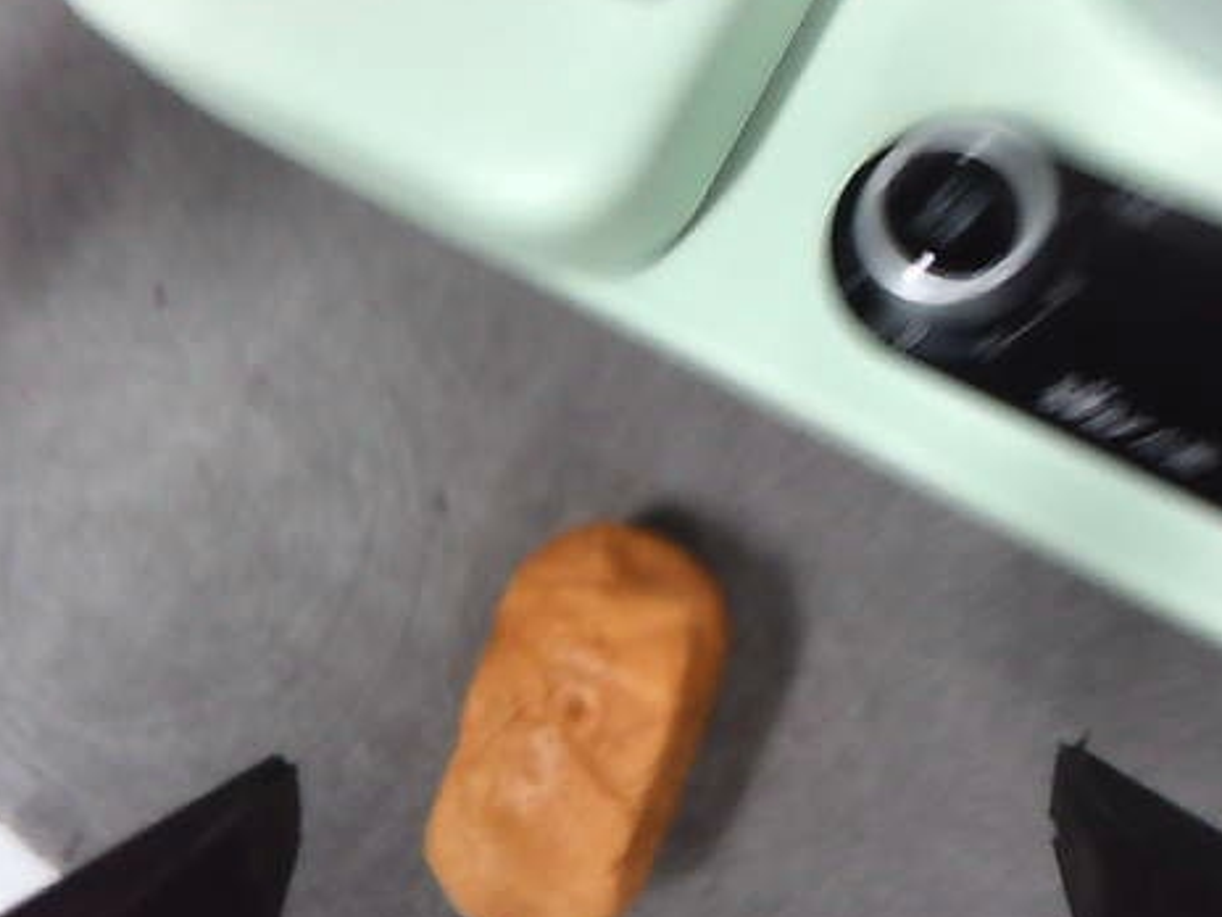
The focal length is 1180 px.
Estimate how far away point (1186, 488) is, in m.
0.21
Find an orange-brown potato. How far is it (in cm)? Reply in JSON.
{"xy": [591, 694], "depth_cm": 24.8}
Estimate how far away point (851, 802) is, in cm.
27.7
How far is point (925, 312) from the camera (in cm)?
21.9
